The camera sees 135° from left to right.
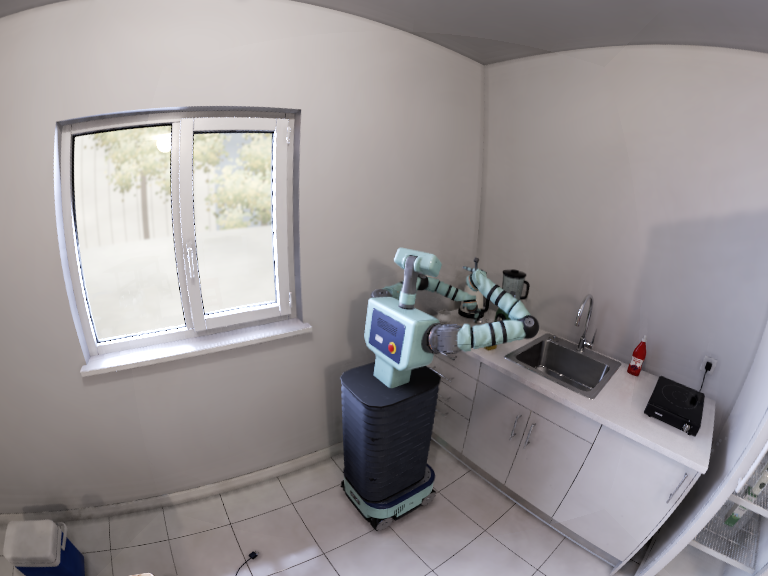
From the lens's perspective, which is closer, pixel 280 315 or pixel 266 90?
pixel 266 90

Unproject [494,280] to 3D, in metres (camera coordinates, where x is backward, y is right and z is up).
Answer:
(-2.219, 0.780, 0.053)

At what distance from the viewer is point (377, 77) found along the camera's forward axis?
150.3 cm

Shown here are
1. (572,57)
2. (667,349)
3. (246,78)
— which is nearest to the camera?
(246,78)

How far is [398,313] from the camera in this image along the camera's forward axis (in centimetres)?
127.1

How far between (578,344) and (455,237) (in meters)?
1.056

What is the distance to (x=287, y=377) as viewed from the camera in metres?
1.683

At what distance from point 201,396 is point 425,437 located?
3.731ft

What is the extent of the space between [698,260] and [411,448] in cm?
170.6

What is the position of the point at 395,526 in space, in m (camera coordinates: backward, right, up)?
(-1.490, 0.064, -1.333)

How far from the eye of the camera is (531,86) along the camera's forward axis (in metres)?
1.661

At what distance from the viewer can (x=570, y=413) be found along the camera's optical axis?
1.239 meters

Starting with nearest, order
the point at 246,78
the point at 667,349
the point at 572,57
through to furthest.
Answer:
the point at 246,78, the point at 667,349, the point at 572,57

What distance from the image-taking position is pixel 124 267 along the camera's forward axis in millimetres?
2346

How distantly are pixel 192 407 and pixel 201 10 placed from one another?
1.901 meters

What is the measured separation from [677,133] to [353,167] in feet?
5.635

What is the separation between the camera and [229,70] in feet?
3.586

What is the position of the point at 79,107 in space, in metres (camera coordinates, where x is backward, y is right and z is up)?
(-0.758, -1.228, 0.728)

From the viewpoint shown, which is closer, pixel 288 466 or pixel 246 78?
pixel 246 78

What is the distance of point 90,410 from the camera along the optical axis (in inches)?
41.50

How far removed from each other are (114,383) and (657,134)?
2933 mm

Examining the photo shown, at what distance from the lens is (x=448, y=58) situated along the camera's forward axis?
1.717 metres

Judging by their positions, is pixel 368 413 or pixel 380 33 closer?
pixel 368 413
